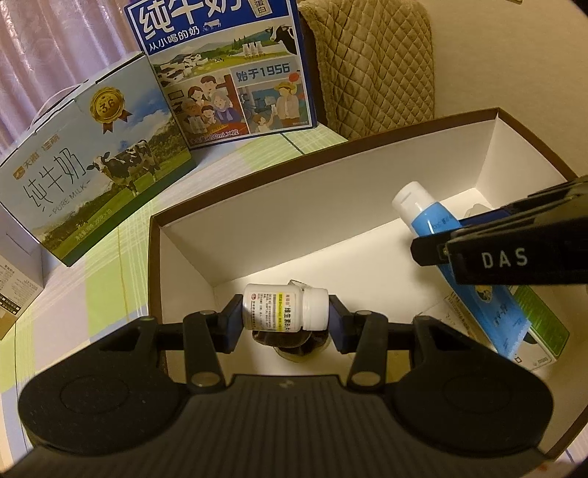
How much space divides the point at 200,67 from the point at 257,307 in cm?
35.0

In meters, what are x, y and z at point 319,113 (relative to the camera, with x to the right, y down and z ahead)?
(0.064, -0.243, 0.511)

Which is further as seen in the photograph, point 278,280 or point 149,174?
point 149,174

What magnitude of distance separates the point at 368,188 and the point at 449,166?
0.101m

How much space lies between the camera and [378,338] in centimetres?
8.1

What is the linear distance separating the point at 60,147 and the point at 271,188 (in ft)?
0.945

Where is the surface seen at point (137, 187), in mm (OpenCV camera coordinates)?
(-222, -69, 358)

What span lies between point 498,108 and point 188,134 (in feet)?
1.458

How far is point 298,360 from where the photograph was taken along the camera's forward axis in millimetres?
218

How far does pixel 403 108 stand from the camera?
0.619 m

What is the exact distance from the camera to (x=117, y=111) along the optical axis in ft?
0.900

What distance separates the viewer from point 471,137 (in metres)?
0.218

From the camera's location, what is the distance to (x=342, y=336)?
0.105 m

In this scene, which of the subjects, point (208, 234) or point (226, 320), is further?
point (208, 234)

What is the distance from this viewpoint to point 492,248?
0.079 m

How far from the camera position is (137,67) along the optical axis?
0.257 metres

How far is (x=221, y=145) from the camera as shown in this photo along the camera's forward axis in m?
0.435

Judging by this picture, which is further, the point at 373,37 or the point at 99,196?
the point at 373,37

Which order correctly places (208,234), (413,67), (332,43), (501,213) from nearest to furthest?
(501,213), (208,234), (332,43), (413,67)

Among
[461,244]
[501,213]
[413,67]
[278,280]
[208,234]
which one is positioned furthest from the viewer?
[413,67]

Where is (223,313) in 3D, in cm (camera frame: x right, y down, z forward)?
(-2.8, 3.5, 11.7)

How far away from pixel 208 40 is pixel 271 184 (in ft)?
0.865

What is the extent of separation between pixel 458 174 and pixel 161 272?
302 mm
